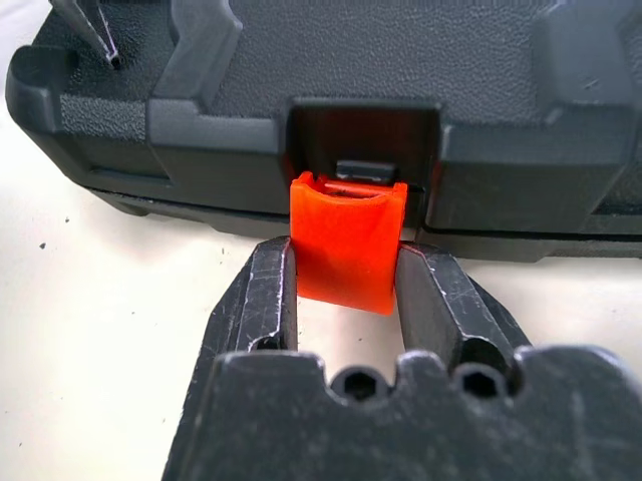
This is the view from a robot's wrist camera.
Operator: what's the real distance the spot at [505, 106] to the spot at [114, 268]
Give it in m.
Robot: 0.153
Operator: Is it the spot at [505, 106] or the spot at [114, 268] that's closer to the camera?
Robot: spot at [505, 106]
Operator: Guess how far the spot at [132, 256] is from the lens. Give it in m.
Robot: 0.165
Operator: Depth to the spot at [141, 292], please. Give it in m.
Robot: 0.157
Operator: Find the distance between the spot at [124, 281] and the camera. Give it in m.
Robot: 0.161
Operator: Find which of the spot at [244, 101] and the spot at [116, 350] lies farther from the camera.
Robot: spot at [116, 350]
